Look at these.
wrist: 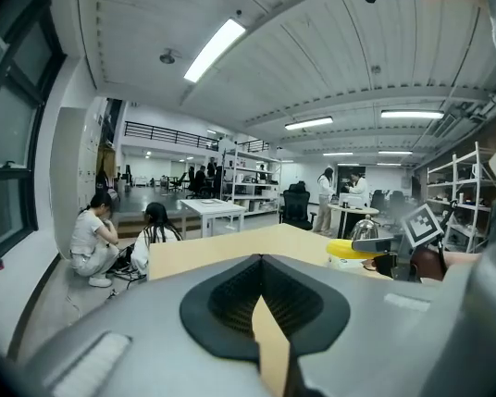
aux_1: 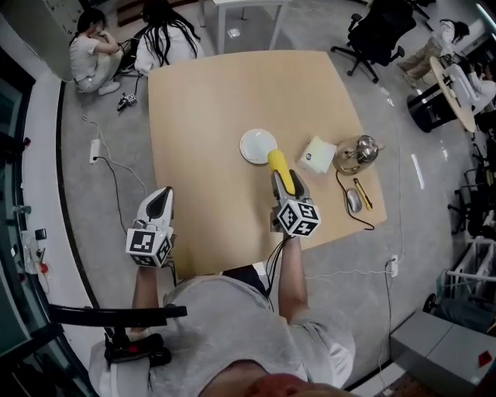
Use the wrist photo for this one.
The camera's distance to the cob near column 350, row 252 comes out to 0.9 feet.
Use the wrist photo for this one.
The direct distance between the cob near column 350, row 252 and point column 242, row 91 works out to 9.9 feet.
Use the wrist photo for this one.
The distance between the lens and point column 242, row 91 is 7.5 feet.
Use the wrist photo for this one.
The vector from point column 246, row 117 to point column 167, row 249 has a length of 12.5 feet.
